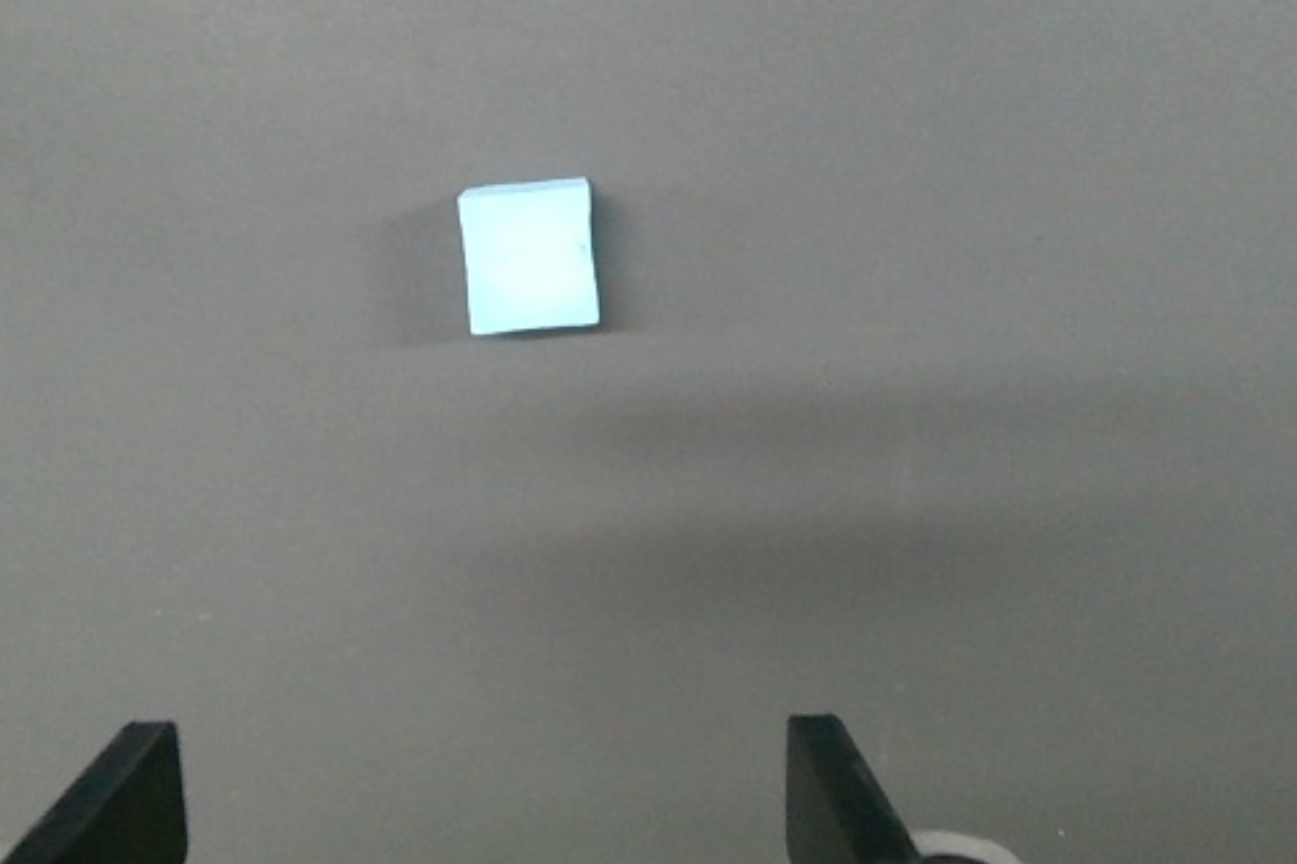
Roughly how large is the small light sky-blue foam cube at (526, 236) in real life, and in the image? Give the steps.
Real size ≈ 6.4 cm
Opposite edges: (522, 182), (535, 326)
Size in pixels = √((535 - 522)² + (326 - 182)²) = 145 px
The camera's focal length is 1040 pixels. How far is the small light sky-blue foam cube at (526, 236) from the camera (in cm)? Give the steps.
Distance from the camera = focal length · real size / size in pixels = 1040 · 6.4 / 145 = 45.9 cm
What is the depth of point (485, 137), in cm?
50.3
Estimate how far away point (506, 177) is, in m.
0.507
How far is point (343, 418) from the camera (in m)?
0.537
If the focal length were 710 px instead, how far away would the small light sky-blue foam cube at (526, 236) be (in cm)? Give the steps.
Distance from the camera = focal length · real size / size in pixels = 710 · 6.4 / 145 = 31.3 cm
